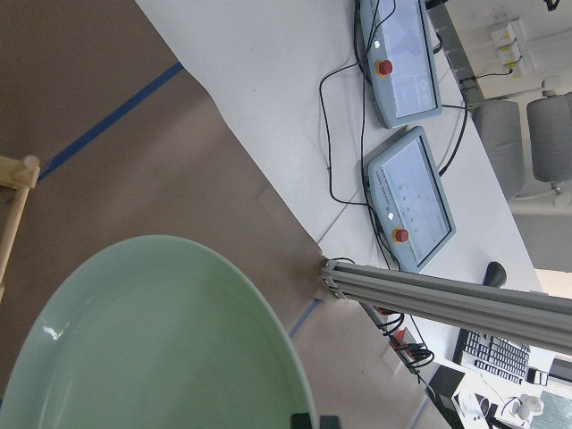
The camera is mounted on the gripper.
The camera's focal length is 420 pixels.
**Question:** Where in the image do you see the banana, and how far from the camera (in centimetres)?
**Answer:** Banana not visible.

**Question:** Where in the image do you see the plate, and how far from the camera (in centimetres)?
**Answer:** <160, 340>, 21.8 centimetres

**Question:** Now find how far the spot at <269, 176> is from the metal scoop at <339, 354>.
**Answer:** Metal scoop not visible.

